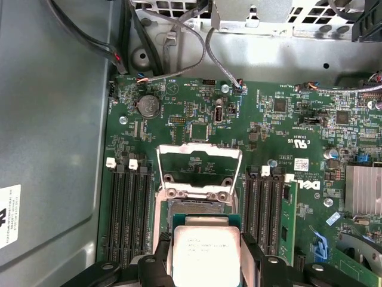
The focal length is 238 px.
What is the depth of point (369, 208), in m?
0.20
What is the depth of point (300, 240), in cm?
21.6
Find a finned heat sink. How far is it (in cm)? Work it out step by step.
Position in the image: (362, 189)
Opposite edges: (363, 214), (364, 166)
Apparent size = sqrt((364 - 363)^2 + (214 - 166)^2) = 48 px
Real size: about 4.2 cm
Depth = focal length * real size / apparent size = 238 * 4.2 / 48 = 20.8 cm
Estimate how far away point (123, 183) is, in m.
0.22
